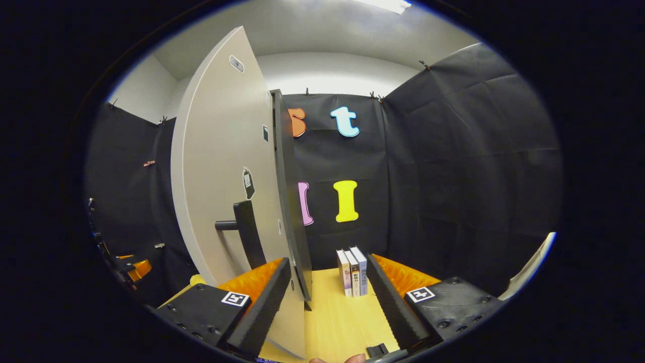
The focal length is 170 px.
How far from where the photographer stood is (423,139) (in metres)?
0.273

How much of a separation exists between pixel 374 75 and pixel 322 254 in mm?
700

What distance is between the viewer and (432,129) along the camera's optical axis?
0.241 m

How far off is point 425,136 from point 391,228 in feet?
0.874

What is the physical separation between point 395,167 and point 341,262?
28.6cm

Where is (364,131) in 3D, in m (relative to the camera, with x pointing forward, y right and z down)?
(0.389, 0.106, -0.158)

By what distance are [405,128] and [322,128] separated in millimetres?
200

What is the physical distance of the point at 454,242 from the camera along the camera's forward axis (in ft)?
0.635

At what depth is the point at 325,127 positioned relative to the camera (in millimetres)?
370

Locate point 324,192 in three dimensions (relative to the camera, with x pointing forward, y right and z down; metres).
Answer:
(0.366, 0.003, 0.019)

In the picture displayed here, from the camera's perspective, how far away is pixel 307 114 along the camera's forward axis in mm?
362

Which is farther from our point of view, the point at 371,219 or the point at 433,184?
the point at 371,219

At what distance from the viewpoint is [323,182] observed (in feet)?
1.200

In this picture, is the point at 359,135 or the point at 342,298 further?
the point at 359,135

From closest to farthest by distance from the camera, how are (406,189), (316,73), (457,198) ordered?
1. (457,198)
2. (406,189)
3. (316,73)

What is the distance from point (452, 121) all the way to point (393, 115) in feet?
0.650

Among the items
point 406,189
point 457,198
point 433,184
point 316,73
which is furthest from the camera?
point 316,73

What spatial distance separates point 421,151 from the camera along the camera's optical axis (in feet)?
0.928

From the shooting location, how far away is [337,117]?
1.228 ft

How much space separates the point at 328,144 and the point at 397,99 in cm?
22.9

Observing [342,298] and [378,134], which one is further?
[378,134]

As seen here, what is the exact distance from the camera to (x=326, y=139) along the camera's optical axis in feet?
1.211

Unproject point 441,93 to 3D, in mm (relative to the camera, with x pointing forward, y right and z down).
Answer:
(183, 213, -189)
